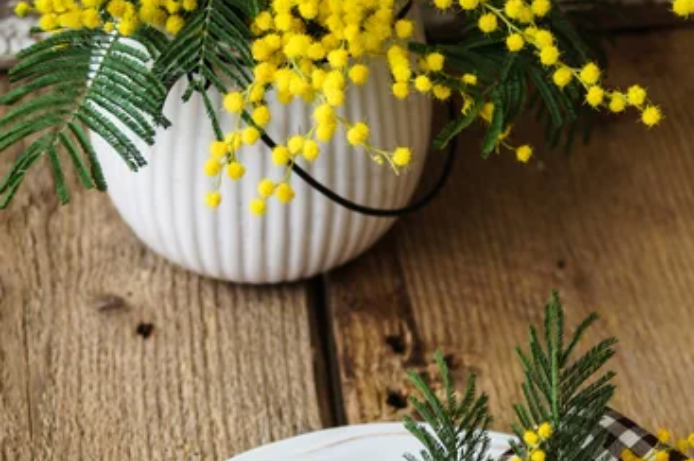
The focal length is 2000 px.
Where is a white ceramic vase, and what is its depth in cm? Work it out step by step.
Location: (284, 223)
Edges: (121, 216), (424, 159)
Size in pixels = √((424 - 121)² + (216 - 159)²) = 308 px
Actual size ≈ 13.6 cm
Depth = focal length × actual size / size in pixels = 2000 × 13.6 / 308 = 88.3 cm
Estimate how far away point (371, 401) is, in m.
0.91
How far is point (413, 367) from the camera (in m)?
0.93
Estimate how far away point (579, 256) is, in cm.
99.0
